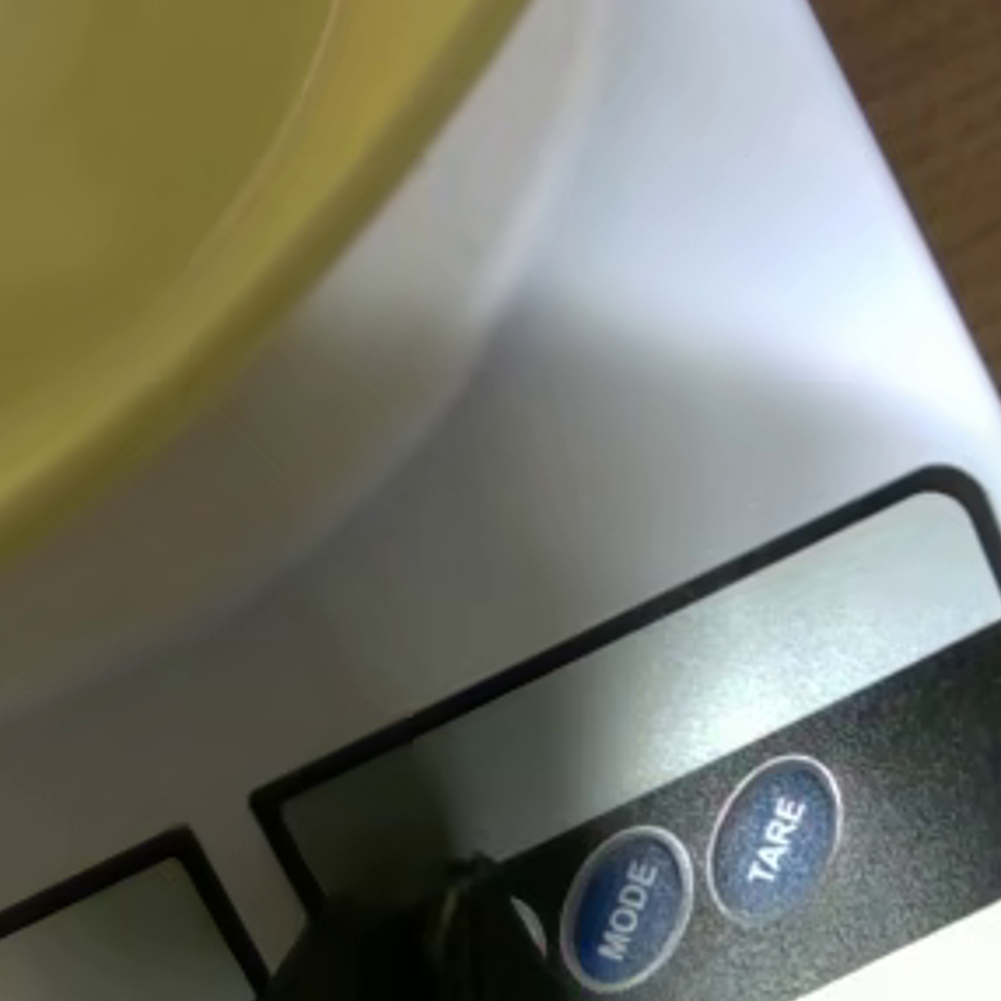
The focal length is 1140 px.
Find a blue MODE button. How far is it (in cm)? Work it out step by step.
Location: (628, 911)
Opposite edges: (571, 965), (685, 851)
Size in the image = sqrt((685 - 571)**2 + (965 - 851)**2) = 161 px
Real size ~ 1.4 cm
Distance = focal length * real size / size in the image = 1140 * 1.4 / 161 = 9.9 cm
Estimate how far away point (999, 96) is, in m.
0.117
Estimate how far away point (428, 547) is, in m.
0.095
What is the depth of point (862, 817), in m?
0.099
